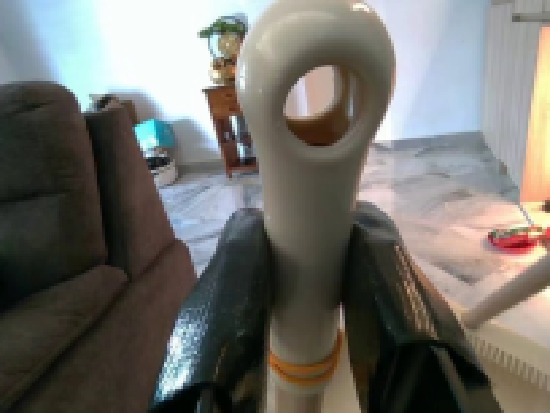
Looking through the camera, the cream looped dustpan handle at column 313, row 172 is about 6.6 cm away.
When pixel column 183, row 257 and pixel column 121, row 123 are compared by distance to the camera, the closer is pixel column 121, row 123.
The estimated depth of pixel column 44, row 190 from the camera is 70.8 cm.
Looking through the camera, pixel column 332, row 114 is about 7.6 cm away.
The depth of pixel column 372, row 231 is 8.3 cm.
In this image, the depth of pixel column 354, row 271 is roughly 7.6 cm.
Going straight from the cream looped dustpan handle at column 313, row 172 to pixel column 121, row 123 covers 82.0 cm.
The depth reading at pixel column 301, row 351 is 9.6 cm.
